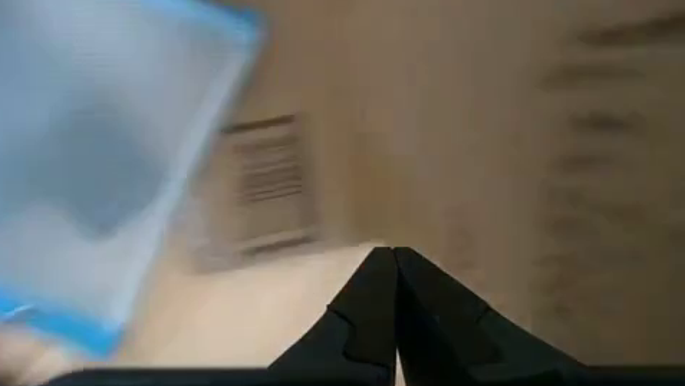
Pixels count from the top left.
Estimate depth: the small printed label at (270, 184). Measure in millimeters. around 310 mm
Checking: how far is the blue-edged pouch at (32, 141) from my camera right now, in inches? around 10.6 in
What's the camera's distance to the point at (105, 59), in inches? around 10.5 in
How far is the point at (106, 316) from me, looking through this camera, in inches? around 12.4 in
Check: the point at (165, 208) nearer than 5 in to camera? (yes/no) no
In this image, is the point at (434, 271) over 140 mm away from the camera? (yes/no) no
